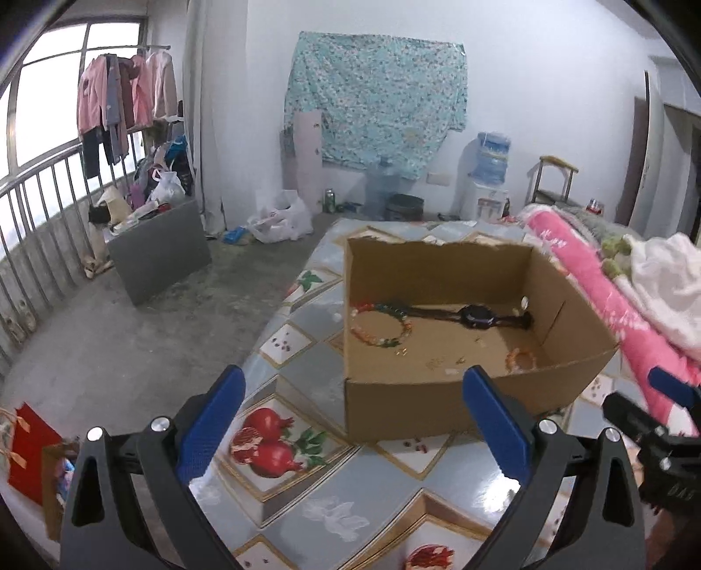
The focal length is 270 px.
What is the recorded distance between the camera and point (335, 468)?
0.715ft

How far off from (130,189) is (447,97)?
2.14 m

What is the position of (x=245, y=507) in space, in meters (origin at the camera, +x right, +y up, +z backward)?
(-0.097, -0.196, -0.178)

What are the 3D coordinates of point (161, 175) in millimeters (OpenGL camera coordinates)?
(-1072, 684, -1138)

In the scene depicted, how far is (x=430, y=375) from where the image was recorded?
0.30 metres

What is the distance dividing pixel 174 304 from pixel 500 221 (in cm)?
140.1

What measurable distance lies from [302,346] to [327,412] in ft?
0.34

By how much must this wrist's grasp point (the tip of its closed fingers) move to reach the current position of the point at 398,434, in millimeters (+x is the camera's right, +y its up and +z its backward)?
(46, -96, -98)

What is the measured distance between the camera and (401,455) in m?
0.23

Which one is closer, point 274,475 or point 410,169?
point 274,475

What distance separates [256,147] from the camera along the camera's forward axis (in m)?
1.55

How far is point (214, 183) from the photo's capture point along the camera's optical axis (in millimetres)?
1489

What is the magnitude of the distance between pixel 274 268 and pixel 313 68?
5.011 ft

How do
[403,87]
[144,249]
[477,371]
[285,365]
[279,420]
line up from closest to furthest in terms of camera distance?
[477,371], [279,420], [285,365], [144,249], [403,87]

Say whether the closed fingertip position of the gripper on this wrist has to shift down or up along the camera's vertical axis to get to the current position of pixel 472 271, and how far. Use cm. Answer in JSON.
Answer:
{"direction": "up", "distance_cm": 7.1}

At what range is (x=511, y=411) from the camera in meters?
0.07

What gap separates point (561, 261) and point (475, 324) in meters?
0.37

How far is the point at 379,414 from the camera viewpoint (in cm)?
19.9

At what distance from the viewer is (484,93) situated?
135.2cm

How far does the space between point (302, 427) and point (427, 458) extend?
132mm

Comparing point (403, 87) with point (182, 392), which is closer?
point (182, 392)

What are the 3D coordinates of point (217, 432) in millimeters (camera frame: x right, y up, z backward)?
(-47, -49, -78)

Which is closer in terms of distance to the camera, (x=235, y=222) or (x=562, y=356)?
(x=562, y=356)

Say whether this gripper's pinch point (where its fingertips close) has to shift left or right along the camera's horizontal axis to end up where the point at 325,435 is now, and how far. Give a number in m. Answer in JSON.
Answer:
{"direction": "left", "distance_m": 0.026}

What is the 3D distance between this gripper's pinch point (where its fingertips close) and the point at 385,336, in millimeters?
228

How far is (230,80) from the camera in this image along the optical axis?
109.9cm

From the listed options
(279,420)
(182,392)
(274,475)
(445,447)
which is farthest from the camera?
(182,392)
